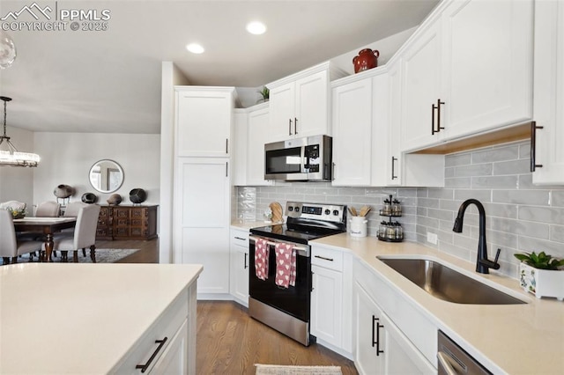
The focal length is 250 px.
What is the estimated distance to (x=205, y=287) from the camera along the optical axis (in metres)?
2.87

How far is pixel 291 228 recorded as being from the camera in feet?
8.62

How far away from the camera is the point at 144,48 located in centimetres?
253

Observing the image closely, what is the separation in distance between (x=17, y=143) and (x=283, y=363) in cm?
794

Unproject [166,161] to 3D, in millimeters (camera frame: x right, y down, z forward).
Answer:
(-1264, -286, 2779)

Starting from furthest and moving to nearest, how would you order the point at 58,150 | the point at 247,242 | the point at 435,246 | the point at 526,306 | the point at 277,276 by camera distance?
the point at 58,150 > the point at 247,242 > the point at 277,276 > the point at 435,246 > the point at 526,306

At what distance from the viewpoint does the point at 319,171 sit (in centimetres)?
225

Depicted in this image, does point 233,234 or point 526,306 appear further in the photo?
point 233,234

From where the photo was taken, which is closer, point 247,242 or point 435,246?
point 435,246

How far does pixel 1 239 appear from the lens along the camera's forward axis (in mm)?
3387

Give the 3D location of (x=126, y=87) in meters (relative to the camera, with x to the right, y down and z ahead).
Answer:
(-2.23, -1.44, 3.63)

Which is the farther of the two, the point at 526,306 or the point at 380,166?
the point at 380,166

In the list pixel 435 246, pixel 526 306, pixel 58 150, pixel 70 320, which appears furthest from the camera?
pixel 58 150

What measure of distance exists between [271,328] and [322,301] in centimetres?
70

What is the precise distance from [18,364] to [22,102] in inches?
222

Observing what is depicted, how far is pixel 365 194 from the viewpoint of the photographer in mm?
2375

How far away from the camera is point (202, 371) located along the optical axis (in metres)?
1.81

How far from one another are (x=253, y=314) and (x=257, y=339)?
32cm

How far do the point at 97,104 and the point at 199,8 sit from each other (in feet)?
11.8

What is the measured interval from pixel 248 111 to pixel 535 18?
2544 mm

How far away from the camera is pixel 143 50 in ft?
8.43

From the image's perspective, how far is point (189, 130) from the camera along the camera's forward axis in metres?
2.85

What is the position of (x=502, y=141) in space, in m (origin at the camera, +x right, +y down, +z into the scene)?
(1.12, -0.23, 1.28)
